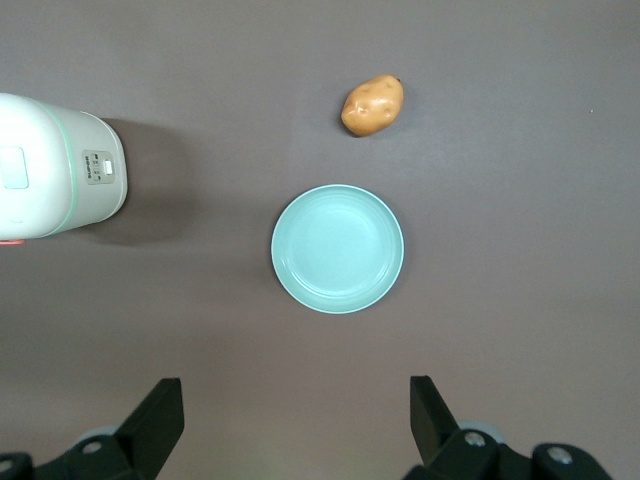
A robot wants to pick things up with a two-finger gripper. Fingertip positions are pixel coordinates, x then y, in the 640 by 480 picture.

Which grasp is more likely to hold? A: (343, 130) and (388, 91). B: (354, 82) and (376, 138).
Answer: B

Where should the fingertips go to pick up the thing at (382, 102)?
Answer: [[359, 78], [384, 136]]

